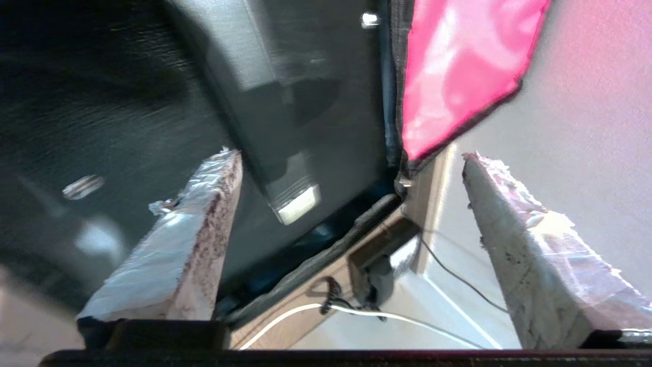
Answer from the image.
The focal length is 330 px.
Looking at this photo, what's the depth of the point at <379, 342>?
0.767m
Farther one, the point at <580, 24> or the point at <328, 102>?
The point at <580, 24>
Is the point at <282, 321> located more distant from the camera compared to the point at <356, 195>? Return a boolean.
True
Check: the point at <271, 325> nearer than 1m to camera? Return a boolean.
True
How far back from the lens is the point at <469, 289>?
0.704m
